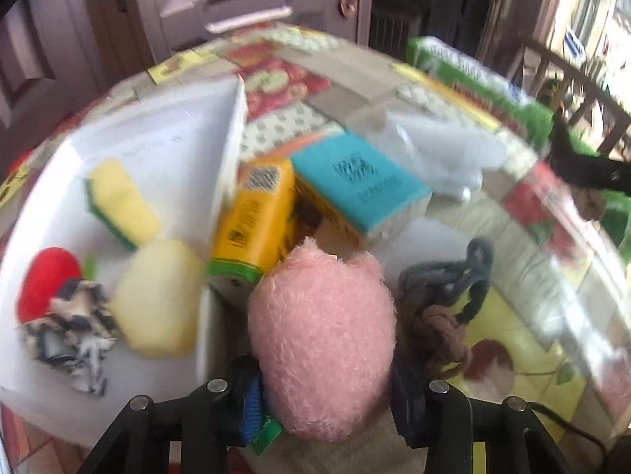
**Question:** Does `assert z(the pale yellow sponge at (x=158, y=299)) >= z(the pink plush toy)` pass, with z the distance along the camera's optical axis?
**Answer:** yes

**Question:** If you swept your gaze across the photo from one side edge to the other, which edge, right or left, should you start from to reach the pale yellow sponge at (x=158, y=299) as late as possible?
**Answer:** right

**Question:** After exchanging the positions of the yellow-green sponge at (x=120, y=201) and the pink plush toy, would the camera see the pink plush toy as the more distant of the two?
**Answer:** yes

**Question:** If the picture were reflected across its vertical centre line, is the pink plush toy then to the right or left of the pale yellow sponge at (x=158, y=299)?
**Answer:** left

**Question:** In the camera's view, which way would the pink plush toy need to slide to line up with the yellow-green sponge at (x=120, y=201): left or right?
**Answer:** left

